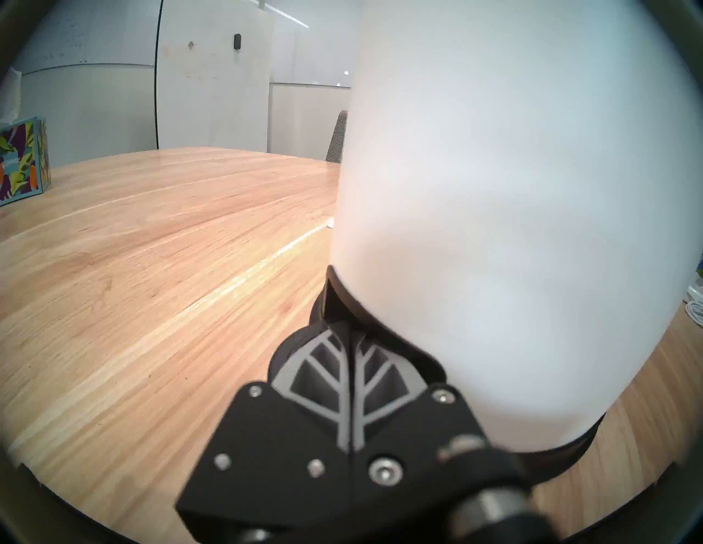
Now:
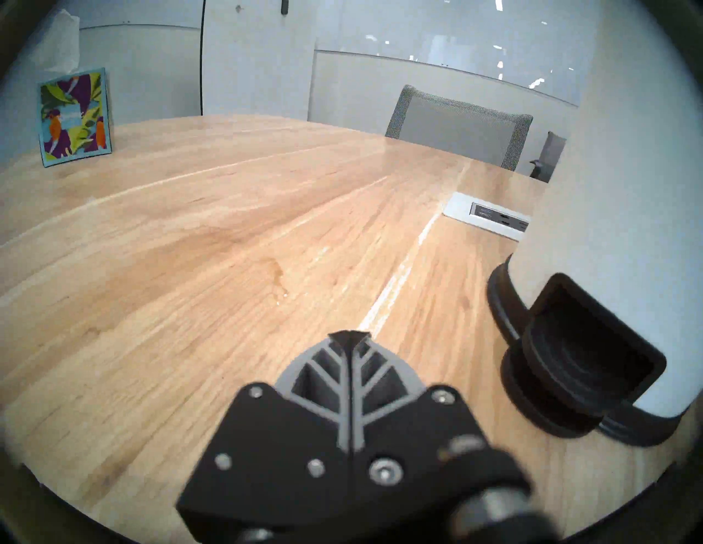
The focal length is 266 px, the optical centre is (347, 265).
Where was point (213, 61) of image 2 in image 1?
[167, 97]
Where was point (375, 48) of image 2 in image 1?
[331, 79]
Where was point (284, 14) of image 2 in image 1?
[237, 50]
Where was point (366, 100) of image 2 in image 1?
[322, 129]
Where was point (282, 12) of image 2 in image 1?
[235, 47]
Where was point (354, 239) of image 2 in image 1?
[205, 255]
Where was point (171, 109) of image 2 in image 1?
[128, 146]
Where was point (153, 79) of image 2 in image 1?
[109, 117]
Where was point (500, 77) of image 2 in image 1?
hidden
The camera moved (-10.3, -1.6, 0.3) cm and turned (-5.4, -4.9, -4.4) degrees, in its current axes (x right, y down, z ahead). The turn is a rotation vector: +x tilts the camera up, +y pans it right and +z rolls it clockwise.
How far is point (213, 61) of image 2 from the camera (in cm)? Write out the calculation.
In image 1: (167, 97)
Lens distortion: too large to triangulate
Estimated depth ~ 156.4 cm
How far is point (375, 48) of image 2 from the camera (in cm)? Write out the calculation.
In image 1: (331, 79)
Lens distortion: too large to triangulate
Estimated depth ~ 221.5 cm
